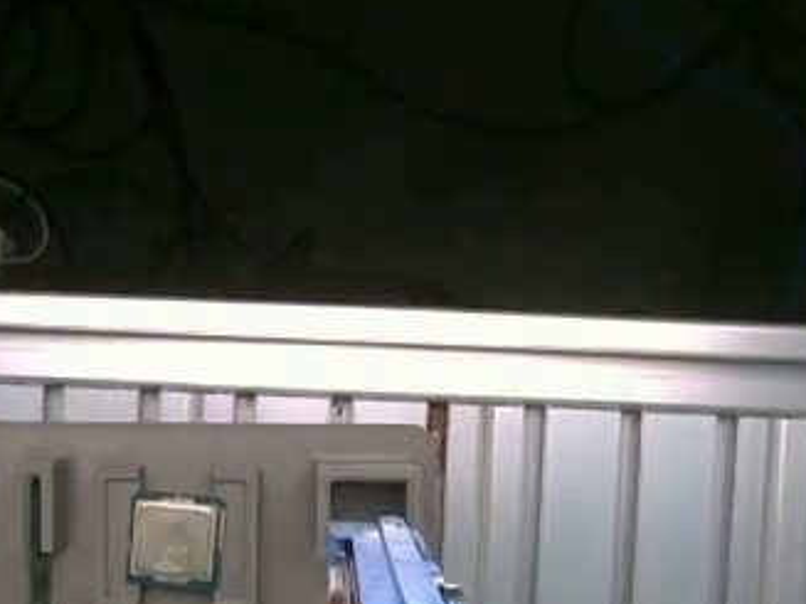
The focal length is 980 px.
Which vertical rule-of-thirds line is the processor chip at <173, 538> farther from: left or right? right
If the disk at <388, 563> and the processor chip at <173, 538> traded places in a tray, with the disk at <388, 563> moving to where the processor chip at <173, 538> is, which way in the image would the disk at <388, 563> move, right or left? left
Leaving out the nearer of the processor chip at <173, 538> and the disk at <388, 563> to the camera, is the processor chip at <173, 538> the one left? yes
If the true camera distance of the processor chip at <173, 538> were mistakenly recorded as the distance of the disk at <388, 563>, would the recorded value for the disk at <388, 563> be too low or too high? too high
